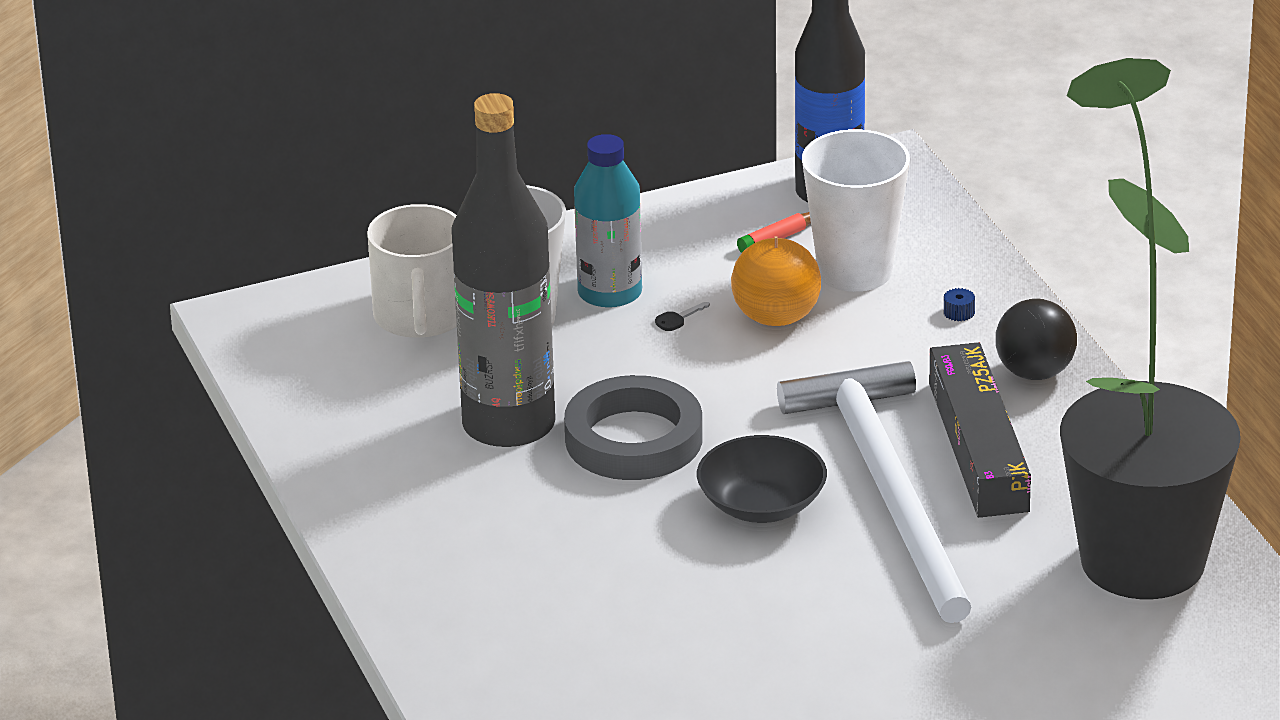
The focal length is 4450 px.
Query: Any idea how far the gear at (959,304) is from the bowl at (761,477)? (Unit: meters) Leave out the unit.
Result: 0.28
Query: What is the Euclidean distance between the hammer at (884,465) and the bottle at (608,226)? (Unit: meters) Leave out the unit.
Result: 0.35
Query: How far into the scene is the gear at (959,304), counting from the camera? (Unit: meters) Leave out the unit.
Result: 3.70
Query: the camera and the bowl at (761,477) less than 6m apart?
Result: Yes.
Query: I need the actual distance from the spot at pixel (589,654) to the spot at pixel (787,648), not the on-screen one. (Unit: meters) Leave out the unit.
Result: 0.15
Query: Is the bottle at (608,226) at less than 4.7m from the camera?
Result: Yes.
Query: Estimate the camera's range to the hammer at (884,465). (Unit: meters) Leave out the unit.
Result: 3.50
